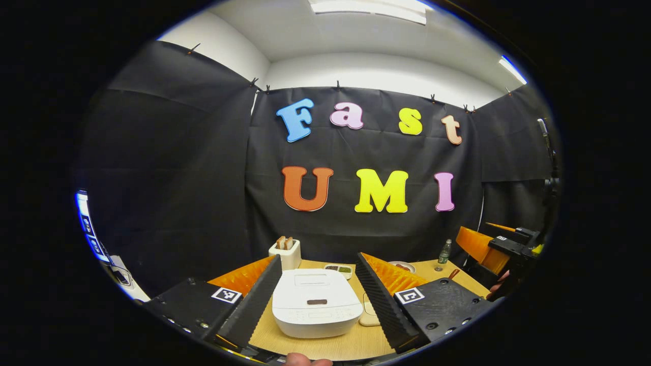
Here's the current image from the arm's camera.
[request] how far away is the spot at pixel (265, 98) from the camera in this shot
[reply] 37.1 in, roughly.
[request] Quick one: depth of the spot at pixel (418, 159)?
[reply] Maybe 34.7 in.
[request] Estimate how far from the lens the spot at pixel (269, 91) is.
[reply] It's about 36.9 in away.
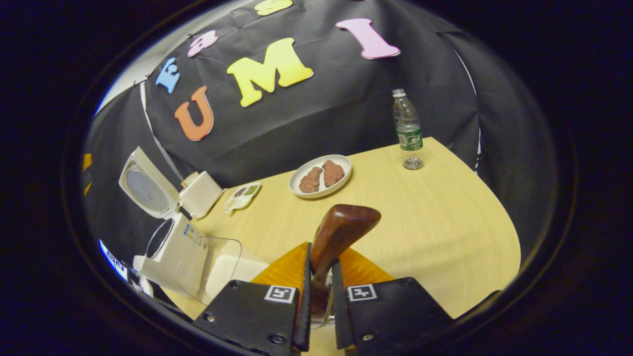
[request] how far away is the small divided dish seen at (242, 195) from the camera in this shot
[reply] 23.3 in, roughly.
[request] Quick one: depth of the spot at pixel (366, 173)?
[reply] Maybe 16.6 in.
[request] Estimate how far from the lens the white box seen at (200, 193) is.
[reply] It's about 23.3 in away.
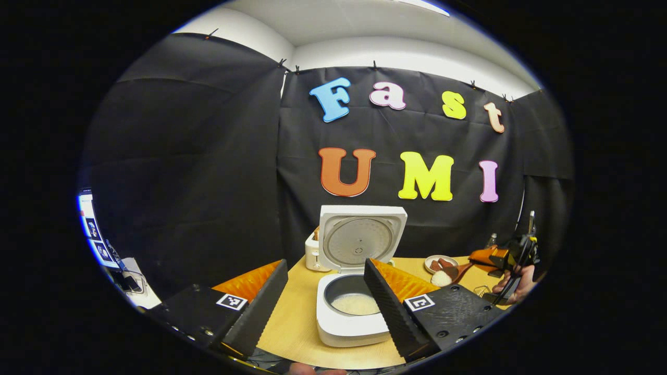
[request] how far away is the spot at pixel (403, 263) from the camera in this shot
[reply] 26.6 in, roughly.
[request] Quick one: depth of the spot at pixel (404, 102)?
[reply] Maybe 29.6 in.
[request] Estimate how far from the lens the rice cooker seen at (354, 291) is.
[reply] It's about 17.1 in away.
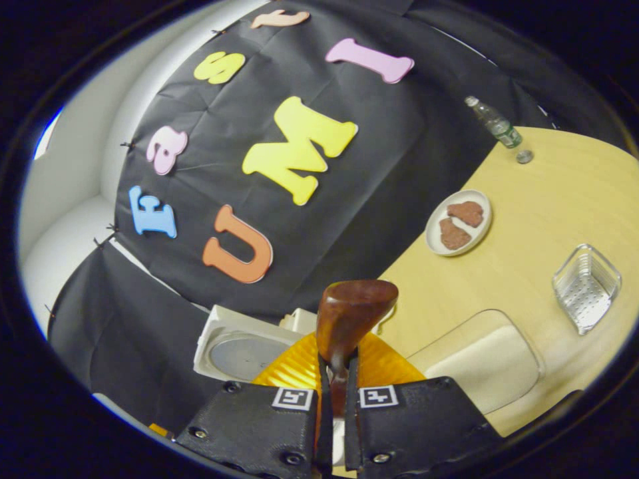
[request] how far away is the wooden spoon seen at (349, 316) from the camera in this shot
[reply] 3.2 in, roughly.
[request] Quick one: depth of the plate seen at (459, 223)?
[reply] Maybe 18.4 in.
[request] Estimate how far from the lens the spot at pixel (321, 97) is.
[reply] It's about 22.1 in away.
